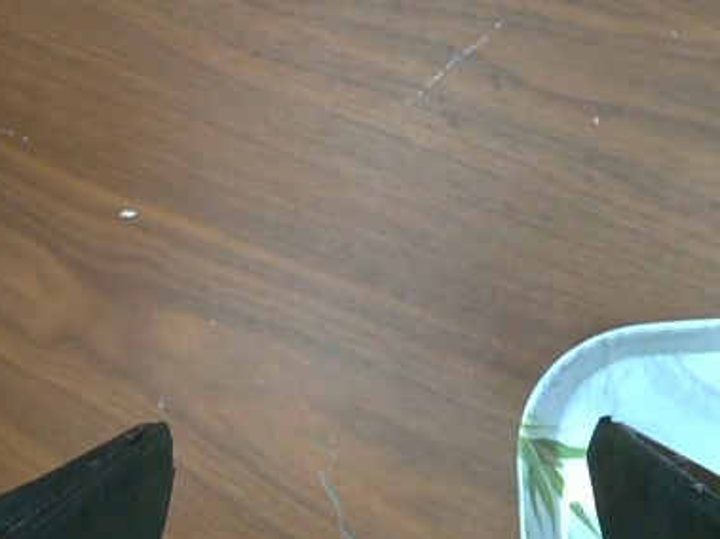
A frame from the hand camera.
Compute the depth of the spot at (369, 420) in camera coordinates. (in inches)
11.7 in.
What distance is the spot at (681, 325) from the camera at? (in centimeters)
23.5 cm.
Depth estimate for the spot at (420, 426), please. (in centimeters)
28.7 cm.
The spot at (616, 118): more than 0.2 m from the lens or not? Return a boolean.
True
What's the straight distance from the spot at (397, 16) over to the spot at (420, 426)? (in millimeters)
160 mm.
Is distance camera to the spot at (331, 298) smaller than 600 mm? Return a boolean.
True
